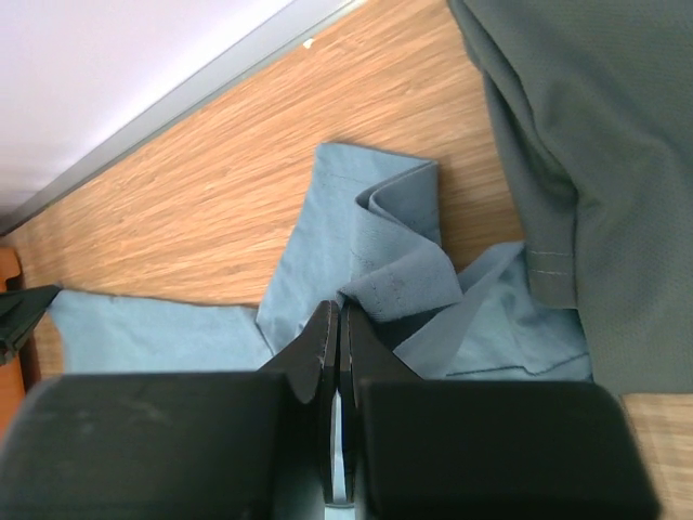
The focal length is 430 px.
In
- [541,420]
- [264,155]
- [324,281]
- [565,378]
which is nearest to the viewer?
[541,420]

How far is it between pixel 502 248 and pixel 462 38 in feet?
0.294

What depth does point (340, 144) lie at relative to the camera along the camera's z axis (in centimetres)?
22.9

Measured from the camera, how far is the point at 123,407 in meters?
0.033

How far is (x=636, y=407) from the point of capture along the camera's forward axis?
160 millimetres

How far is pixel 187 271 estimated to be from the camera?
339mm

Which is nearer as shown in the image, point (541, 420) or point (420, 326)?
point (541, 420)

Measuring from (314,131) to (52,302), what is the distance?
17.13 inches

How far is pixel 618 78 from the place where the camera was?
132 millimetres

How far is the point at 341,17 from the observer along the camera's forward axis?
22.4cm

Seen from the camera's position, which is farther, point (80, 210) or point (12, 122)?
point (80, 210)

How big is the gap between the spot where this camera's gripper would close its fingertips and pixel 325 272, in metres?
0.096

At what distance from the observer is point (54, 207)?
19.76 inches

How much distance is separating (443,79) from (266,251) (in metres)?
0.150

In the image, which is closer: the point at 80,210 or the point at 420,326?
the point at 420,326

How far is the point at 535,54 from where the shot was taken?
14.2 cm

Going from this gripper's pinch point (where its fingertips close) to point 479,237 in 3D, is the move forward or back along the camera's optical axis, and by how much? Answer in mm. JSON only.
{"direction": "forward", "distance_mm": 42}

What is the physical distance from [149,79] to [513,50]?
30.0 cm

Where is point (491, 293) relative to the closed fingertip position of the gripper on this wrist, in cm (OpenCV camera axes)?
(6.3, -0.4, 2.9)

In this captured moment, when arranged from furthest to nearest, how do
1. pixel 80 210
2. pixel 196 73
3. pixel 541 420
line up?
pixel 80 210, pixel 196 73, pixel 541 420

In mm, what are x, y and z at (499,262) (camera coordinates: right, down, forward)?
(61, 1, 171)

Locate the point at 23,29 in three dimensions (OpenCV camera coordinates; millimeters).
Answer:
(-202, -143, 261)

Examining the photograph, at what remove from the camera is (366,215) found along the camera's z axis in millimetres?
172

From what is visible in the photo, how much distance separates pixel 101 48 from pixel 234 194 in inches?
5.35

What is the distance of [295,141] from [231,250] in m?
0.096

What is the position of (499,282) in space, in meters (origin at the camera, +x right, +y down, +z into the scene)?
(0.063, 0.009, 0.176)

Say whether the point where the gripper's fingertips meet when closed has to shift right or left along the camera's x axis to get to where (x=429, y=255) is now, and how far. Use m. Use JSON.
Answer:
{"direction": "right", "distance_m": 0.032}
